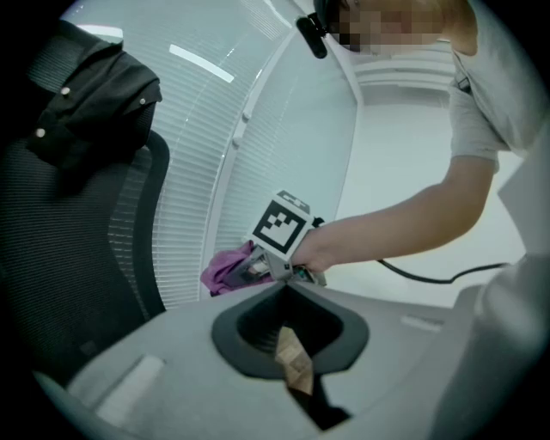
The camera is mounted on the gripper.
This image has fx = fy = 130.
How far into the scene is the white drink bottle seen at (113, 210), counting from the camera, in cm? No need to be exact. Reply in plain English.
The camera can't see the white drink bottle from here.
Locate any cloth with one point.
(228, 267)
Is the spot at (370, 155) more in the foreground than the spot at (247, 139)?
No.
